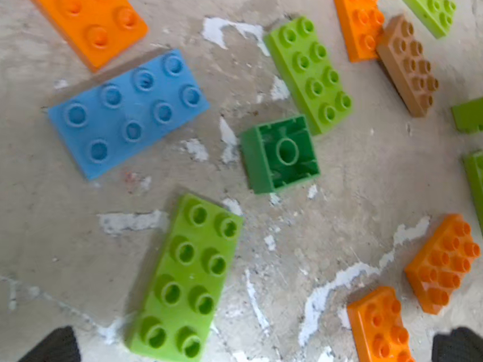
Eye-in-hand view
Sanity check: how long is the blue brick at (130,113) really? Give it in cm.
Answer:
6.3cm, roughly.
Depth estimate for the tan brick at (408,65), please. Give it in cm.
Answer:
It's roughly 25.4cm from the lens.
Test: the lime green brick at (185,281) width greater than 5.2cm? Answer yes or no.
Answer:
no
How far does the camera sit from the lime green brick at (185,281)? Give it in cm.
Answer:
Close to 16.6cm.
Quick one: depth of the dark green square? Give it in cm.
Answer:
Somewhere near 20.1cm.
Which is closer to the camera if you compare the orange brick at (385,358) and the blue brick at (130,113)?
Answer:
The blue brick is in front.
Is the breadth of the dark green square smaller than 2cm? Answer yes or no.
Answer:
no
